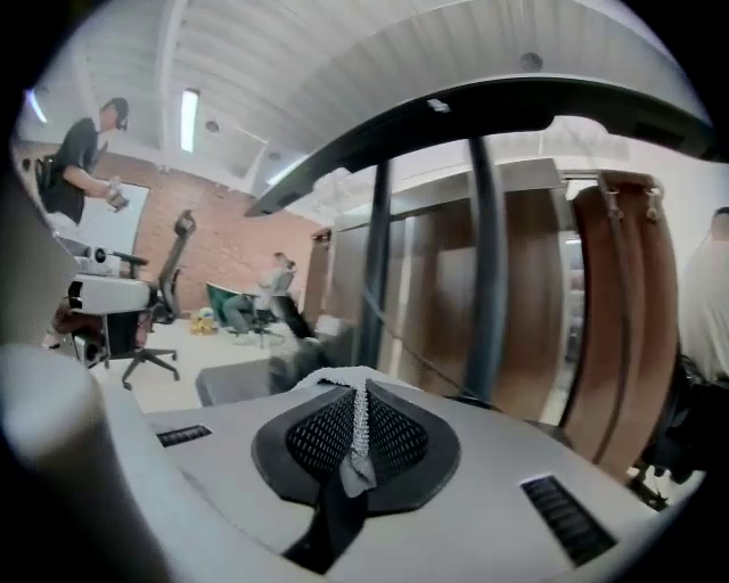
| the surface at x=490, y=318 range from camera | 0.22m |
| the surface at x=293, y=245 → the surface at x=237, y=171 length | 2.03m |
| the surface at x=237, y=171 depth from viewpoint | 2.56m |
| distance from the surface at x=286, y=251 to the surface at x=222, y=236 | 1.41m |
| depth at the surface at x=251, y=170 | 2.59m |
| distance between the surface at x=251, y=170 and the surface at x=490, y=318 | 4.12m |
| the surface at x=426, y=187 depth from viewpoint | 0.44m |
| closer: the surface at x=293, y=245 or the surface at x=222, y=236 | the surface at x=222, y=236 |
